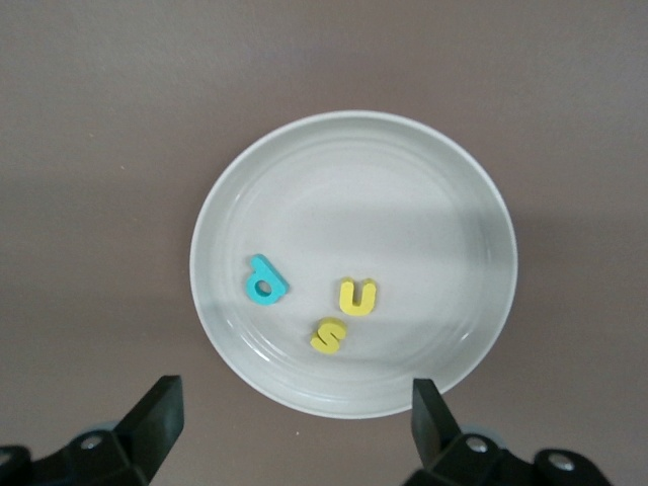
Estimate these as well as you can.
### Move the jaws to point at the plate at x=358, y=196: how far each way in metres? Just the number. Use signs: + is right and down.
[0.032, -0.079]

### Would the gripper still be short of the plate after advancing 0.05 meters in the direction it points?
yes

